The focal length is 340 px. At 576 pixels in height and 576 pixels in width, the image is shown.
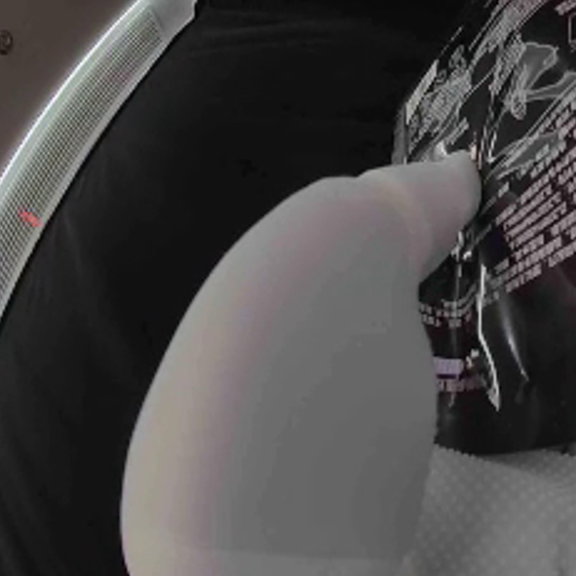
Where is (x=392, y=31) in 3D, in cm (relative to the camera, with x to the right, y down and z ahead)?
(28.0, -60.1, 83.4)

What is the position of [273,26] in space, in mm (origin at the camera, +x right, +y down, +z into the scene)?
(-84, -720, 1051)

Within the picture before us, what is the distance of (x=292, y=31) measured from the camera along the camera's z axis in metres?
1.00

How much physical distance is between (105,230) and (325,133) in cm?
68.6

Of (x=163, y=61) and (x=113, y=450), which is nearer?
(x=113, y=450)

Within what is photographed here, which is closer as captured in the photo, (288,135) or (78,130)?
(288,135)

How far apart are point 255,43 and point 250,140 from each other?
39.5 centimetres

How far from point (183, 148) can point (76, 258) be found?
17.05 inches

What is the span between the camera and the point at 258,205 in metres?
0.77

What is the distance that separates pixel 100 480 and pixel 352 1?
1.28 metres

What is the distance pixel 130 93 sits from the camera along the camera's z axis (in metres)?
1.23

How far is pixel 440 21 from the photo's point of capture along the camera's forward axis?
78.5cm

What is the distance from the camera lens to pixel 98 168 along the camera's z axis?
1.12m

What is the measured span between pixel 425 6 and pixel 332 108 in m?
0.44

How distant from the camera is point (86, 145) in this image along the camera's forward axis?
1166mm

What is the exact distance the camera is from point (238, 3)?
1.19 meters

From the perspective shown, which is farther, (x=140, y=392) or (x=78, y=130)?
(x=78, y=130)

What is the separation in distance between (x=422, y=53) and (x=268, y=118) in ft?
1.46

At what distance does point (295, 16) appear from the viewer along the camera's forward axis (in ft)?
3.38

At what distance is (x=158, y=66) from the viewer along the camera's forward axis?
1.25m

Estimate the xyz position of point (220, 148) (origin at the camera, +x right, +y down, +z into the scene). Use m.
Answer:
(-0.191, -0.298, 0.897)
